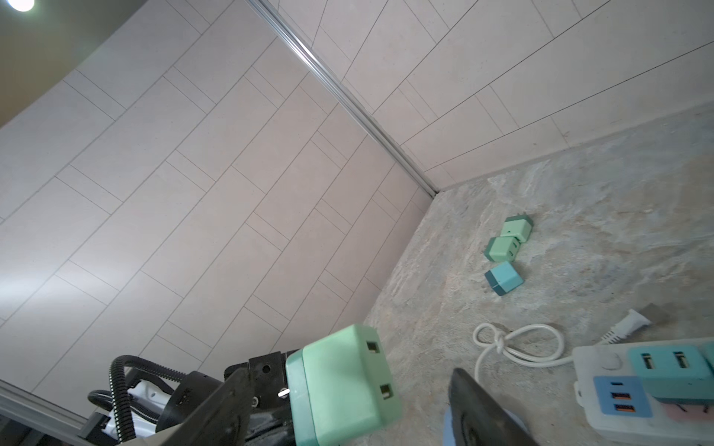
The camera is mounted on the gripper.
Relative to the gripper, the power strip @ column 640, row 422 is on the right.
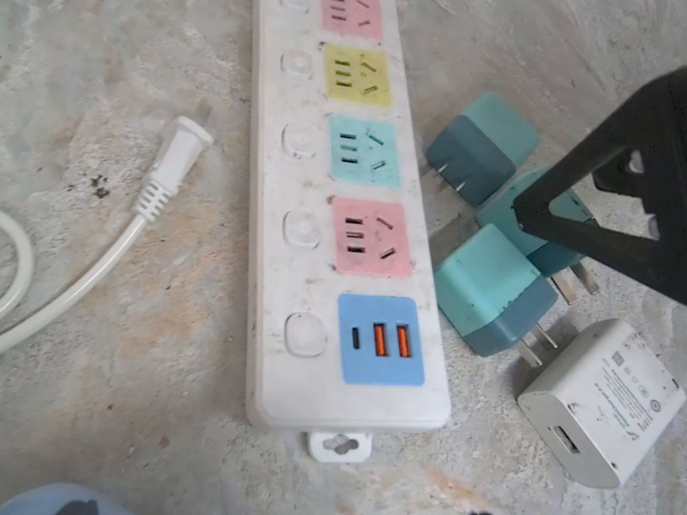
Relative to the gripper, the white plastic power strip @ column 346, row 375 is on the right.
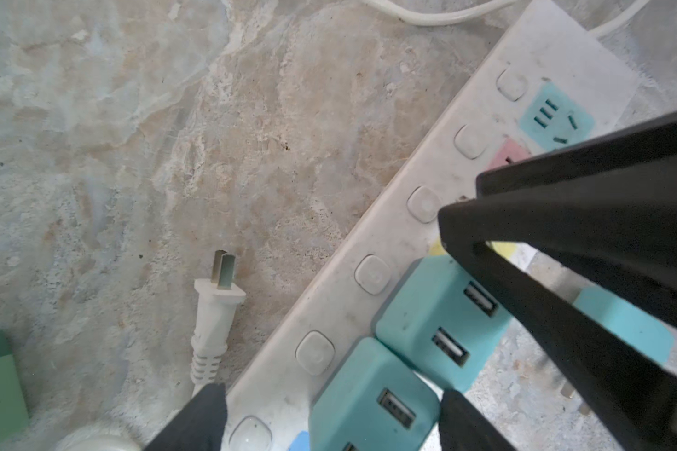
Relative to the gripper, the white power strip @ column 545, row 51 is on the right.
